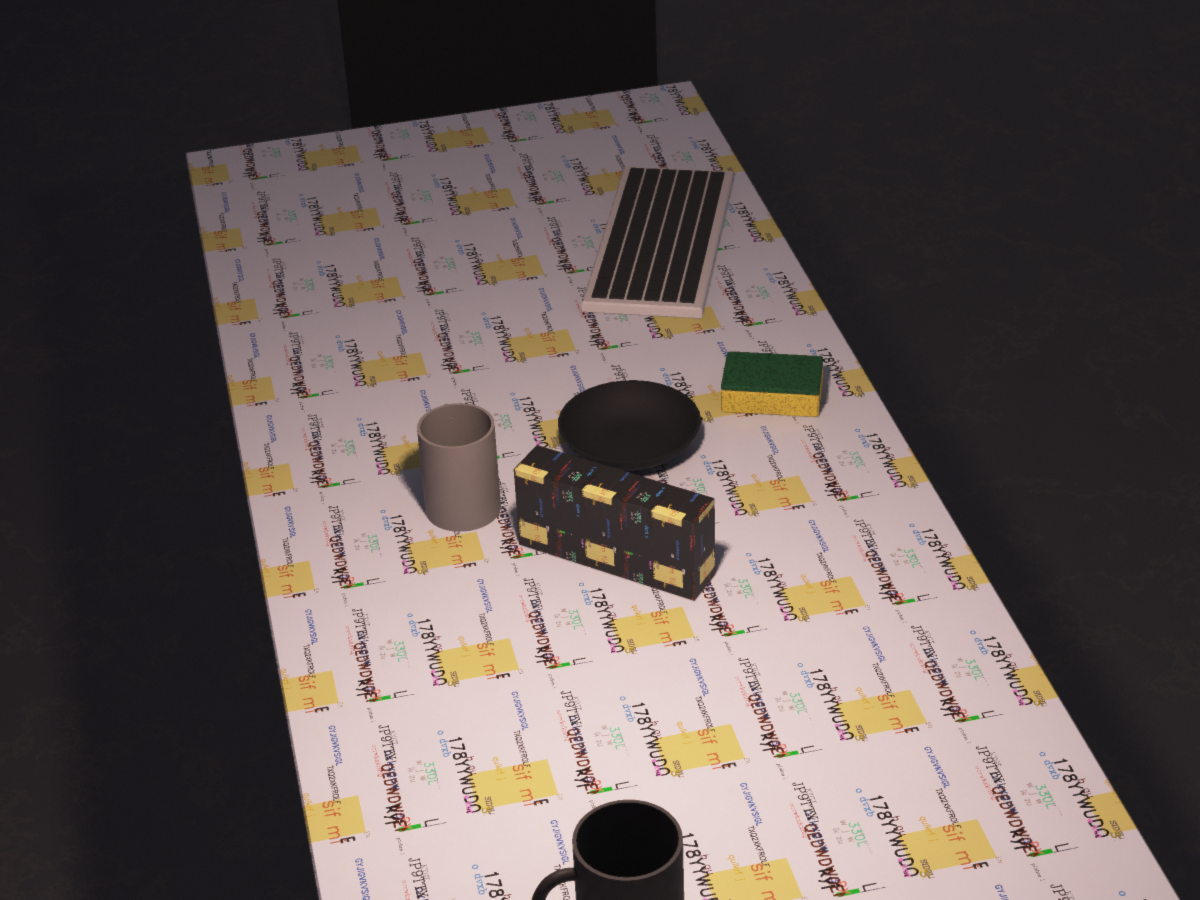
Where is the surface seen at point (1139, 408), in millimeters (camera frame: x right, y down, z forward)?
(842, -65, 3501)

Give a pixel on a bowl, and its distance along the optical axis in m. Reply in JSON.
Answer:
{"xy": [629, 424], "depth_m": 2.236}

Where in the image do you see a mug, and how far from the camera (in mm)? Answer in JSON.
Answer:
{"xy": [459, 467], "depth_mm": 2069}

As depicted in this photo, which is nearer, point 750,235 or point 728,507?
point 728,507

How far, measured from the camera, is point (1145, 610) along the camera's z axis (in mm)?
3113

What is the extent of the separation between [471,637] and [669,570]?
0.187m

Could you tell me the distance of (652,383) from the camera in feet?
7.362

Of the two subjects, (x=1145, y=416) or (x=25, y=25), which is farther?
(x=25, y=25)

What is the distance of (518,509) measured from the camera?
2067mm

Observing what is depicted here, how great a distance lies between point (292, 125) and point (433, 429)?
93.56 inches

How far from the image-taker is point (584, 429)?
2223 mm

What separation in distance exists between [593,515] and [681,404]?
0.804ft

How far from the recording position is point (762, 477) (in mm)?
2164

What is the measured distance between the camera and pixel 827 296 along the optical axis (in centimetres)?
379.7

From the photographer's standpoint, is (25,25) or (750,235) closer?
(750,235)

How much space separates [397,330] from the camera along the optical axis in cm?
239.9

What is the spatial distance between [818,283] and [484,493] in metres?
1.828

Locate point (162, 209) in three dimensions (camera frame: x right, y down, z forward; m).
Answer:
(-0.804, -0.442, 4.122)

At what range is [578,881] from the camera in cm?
163.7
